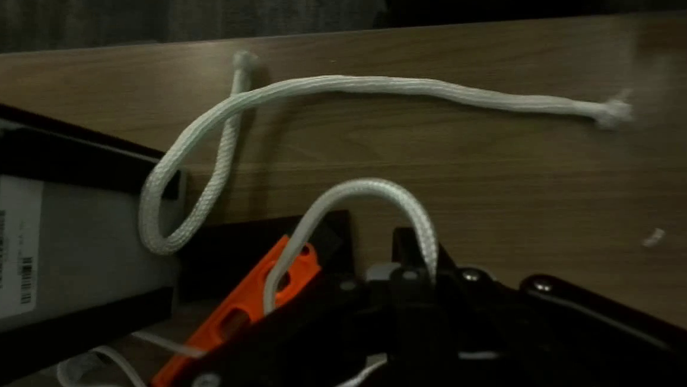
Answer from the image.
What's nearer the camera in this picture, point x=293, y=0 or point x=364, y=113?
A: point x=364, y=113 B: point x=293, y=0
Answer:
A
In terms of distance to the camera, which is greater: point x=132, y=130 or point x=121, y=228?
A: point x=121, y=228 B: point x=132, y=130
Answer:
B
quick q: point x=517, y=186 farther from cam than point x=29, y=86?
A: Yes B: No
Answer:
B
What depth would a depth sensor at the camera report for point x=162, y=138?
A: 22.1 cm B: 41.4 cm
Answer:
B
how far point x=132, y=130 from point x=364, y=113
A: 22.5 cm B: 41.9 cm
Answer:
A
